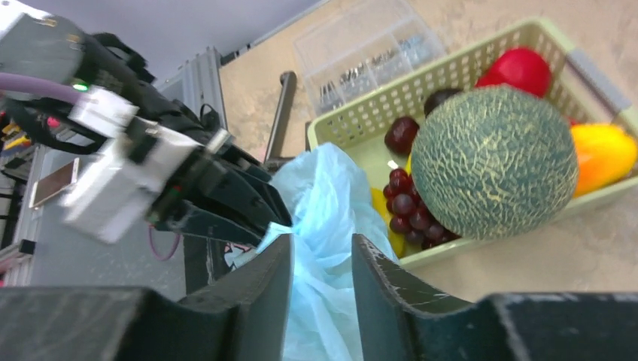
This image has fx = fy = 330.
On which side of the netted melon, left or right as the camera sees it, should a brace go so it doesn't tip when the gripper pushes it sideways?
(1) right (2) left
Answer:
1
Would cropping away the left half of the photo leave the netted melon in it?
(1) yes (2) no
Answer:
1
